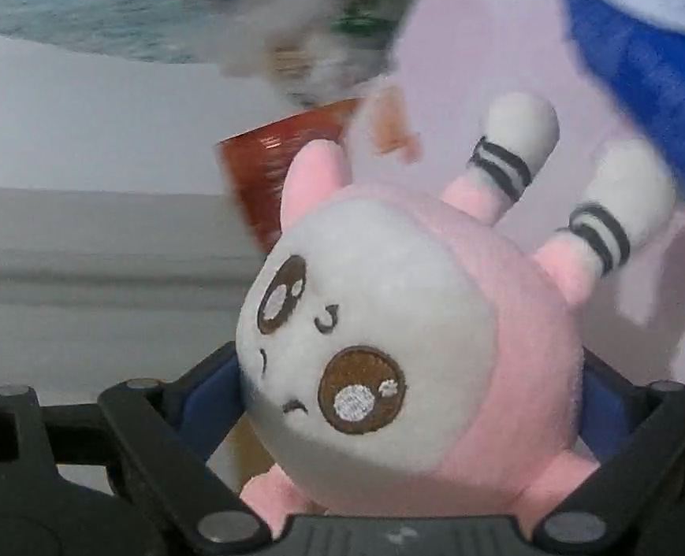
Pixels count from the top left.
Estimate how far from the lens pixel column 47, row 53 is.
Around 5.5 feet.
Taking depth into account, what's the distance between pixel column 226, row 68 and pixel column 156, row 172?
Around 1.8 feet.
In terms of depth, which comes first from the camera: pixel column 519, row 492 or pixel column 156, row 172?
Pixel column 519, row 492.
